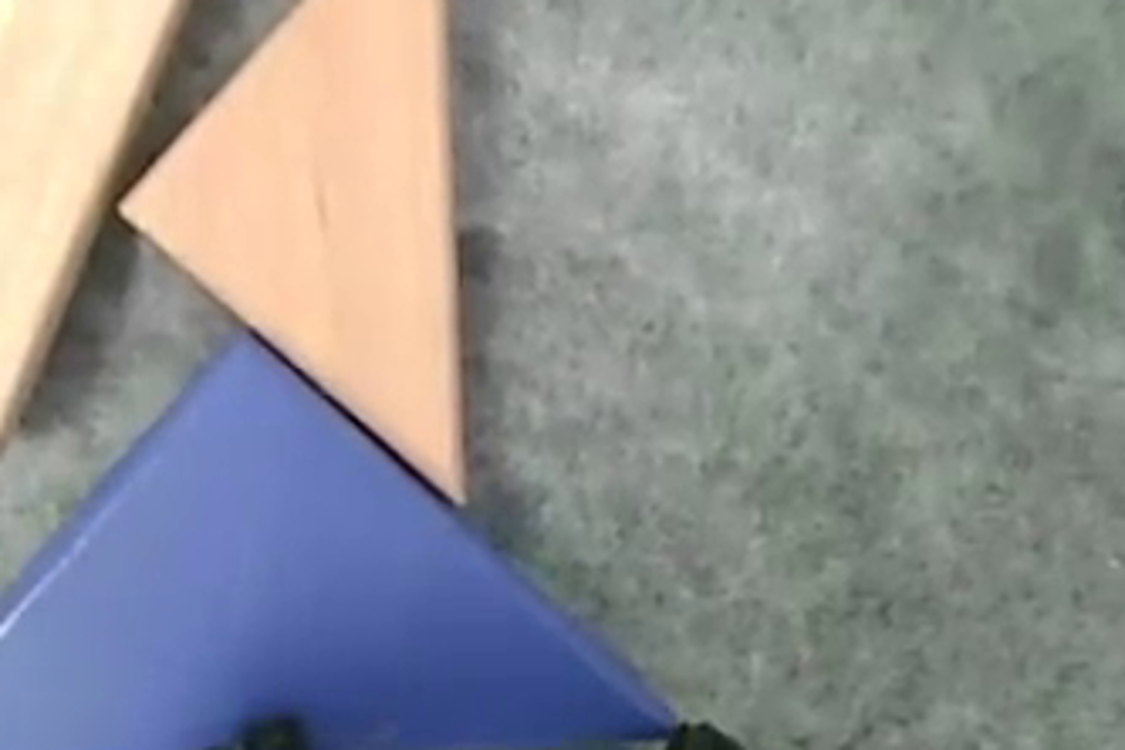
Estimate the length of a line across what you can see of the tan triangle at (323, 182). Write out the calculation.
Actual size: about 2.3 cm
Edges: (129, 190), (450, 178)
Size in pixels = sqrt((450 - 129)^2 + (190 - 178)^2) = 321 px
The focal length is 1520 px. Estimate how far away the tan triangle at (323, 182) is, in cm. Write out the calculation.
Distance from the camera = focal length * actual size / size in pixels = 1520 * 2.3 / 321 = 10.9 cm
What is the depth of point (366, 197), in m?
0.112
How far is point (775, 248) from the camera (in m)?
0.126
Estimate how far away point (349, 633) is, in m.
0.117
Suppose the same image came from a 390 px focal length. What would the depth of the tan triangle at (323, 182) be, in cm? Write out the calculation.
Distance from the camera = focal length * actual size / size in pixels = 390 * 2.3 / 321 = 2.8 cm
